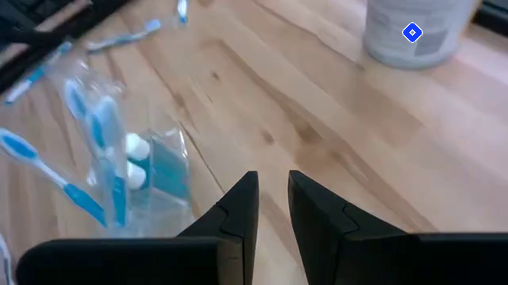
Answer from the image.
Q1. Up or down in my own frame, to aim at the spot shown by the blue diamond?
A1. Up, in the image.

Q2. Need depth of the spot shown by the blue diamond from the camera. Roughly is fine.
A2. The depth is 10 inches.

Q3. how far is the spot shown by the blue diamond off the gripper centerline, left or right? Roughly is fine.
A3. 6 inches to the right or so.

